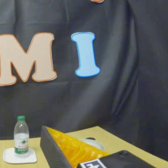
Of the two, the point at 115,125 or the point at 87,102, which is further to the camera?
the point at 115,125

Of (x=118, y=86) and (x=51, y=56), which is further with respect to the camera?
(x=118, y=86)

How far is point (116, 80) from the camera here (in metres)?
1.01

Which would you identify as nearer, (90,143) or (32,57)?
(90,143)

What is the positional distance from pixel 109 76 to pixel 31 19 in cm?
61.0

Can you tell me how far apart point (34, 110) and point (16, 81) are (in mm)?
208

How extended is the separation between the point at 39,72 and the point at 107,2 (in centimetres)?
78.6

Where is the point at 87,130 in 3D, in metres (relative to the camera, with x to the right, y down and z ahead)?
(0.043, 0.316, 0.910)

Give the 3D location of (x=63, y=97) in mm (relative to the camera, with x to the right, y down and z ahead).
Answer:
(-118, 86, 880)

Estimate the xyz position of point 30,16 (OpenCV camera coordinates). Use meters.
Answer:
(-0.274, -0.441, 0.760)

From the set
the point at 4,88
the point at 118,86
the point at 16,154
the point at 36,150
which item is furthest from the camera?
the point at 118,86

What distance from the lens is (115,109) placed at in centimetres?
102.5

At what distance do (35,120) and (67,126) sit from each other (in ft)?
0.65

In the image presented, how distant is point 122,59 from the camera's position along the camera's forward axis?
1.01 meters

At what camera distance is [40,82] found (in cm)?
81.3

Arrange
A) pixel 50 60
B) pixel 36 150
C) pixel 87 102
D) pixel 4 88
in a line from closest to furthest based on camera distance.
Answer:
pixel 36 150
pixel 4 88
pixel 50 60
pixel 87 102

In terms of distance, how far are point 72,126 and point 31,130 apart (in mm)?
247

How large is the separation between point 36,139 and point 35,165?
0.814 ft

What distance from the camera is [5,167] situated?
0.47 meters

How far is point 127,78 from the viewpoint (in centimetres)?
102.4

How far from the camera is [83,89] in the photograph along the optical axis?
929mm

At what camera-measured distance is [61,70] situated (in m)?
0.86

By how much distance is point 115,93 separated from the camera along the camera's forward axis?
101.7 centimetres
